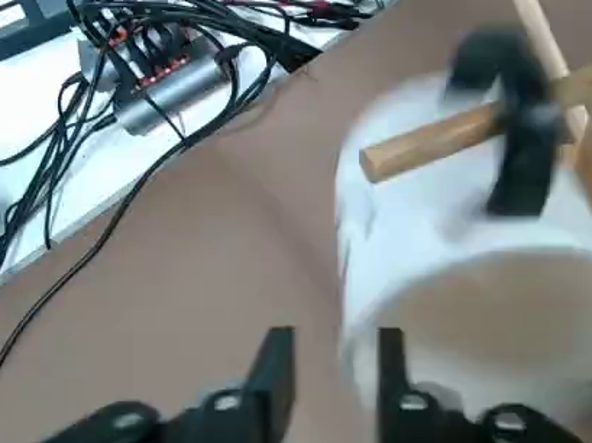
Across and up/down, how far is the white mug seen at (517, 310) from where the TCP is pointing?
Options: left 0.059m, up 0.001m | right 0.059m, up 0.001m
right 0.059m, up 0.001m
